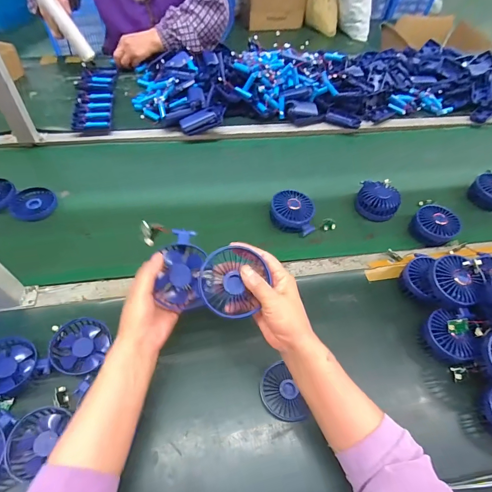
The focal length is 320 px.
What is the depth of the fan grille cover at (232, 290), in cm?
39.2
